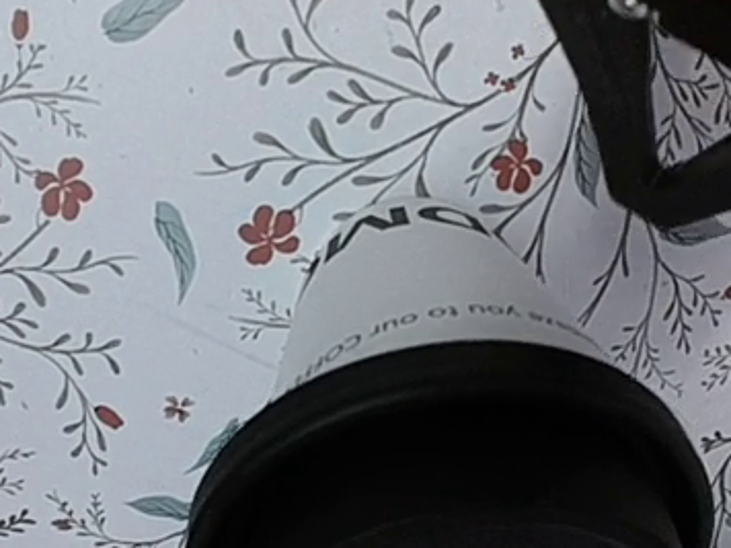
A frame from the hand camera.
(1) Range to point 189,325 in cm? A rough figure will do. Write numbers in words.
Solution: twenty-one centimetres
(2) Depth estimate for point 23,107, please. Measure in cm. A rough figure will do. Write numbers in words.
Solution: eighteen centimetres
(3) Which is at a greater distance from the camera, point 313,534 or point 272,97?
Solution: point 272,97
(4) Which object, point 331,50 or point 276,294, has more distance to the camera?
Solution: point 276,294
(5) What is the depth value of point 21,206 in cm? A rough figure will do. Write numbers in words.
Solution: nineteen centimetres
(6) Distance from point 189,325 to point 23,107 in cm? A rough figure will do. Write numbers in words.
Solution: eight centimetres
